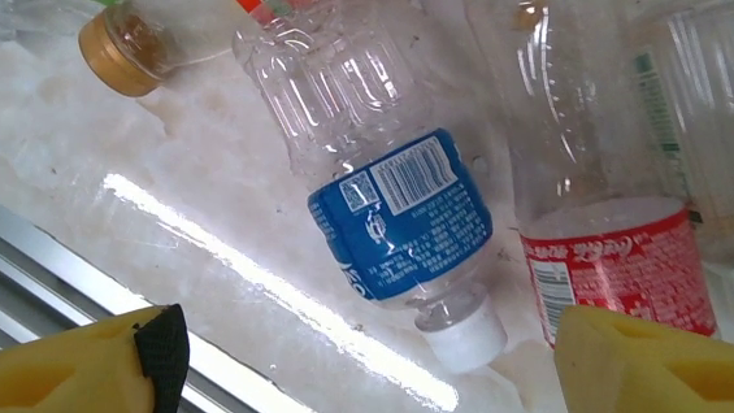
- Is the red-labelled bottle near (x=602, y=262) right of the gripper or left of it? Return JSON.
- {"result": "right"}
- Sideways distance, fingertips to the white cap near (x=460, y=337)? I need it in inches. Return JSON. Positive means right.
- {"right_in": 1.4}
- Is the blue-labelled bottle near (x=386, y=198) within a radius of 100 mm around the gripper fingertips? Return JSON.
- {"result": true}
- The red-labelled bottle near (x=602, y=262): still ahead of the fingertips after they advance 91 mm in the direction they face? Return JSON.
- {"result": false}
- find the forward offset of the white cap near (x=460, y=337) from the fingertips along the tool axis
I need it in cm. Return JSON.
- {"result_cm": 7.1}
